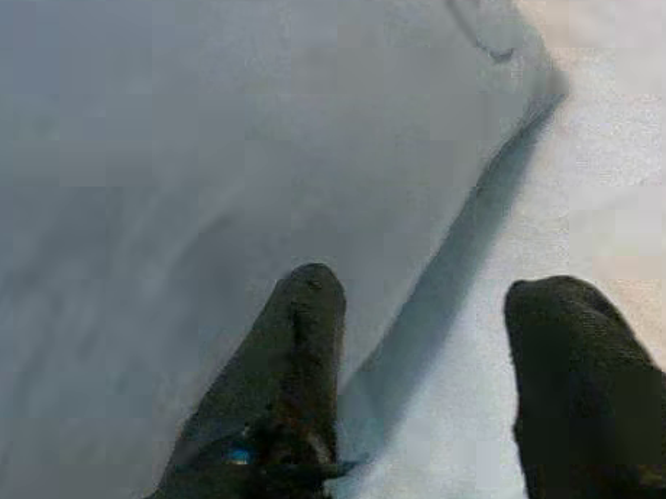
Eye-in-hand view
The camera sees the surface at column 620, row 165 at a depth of 0.269 m.
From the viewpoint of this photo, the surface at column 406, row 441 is 0.211 m away.
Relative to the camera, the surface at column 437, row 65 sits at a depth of 0.220 m.
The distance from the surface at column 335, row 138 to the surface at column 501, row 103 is 0.115 m.
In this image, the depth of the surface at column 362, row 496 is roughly 0.203 m.
